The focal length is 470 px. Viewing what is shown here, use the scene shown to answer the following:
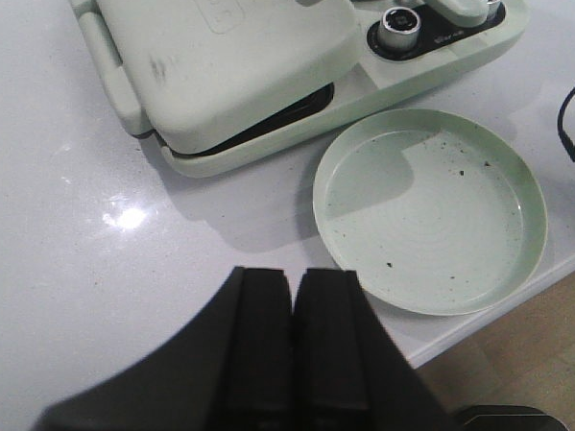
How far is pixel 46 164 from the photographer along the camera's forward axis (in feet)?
1.39

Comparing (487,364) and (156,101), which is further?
(487,364)

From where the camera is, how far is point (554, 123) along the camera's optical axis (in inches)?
17.30

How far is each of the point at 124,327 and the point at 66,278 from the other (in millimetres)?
63

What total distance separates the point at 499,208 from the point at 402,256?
9.5 centimetres

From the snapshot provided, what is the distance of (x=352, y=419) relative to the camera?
69 millimetres

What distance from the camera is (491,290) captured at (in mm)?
364

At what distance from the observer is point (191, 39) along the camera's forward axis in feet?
1.10

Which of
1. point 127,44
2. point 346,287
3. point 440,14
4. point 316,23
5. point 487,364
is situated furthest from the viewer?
point 487,364

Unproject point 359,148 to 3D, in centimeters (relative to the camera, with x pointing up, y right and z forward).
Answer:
(6.0, 6.4, 42.0)

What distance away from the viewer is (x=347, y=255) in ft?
1.24

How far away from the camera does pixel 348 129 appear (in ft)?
1.33

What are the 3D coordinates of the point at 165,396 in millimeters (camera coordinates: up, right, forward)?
(-24, -16, 65)

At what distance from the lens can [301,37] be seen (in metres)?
0.32

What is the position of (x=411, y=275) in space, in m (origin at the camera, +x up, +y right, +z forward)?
(-0.046, 0.097, 0.372)

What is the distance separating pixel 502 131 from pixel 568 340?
879mm

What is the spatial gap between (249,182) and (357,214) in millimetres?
99

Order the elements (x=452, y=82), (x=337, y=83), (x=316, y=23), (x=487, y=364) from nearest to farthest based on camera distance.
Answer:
(x=316, y=23)
(x=337, y=83)
(x=452, y=82)
(x=487, y=364)

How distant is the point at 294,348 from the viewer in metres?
0.09

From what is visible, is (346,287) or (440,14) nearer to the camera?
(346,287)

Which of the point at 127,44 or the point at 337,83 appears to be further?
the point at 337,83

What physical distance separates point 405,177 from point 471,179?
5.7 cm

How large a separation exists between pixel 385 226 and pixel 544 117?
0.20m
